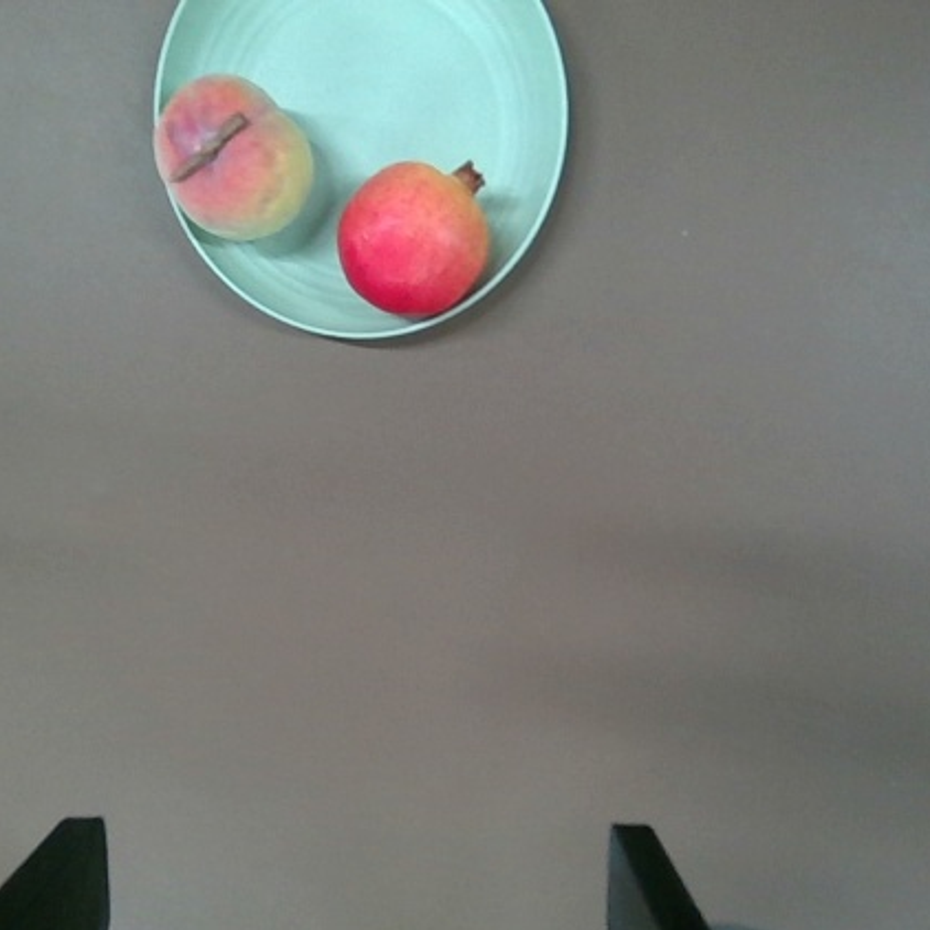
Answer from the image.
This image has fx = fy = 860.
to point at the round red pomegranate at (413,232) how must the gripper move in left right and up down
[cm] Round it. right 1 cm, up 18 cm
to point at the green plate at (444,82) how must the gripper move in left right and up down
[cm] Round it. right 3 cm, up 27 cm
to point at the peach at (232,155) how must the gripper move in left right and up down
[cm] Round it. left 8 cm, up 22 cm
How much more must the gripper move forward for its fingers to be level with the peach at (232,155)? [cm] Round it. 30 cm
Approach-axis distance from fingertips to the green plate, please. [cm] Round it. 34 cm
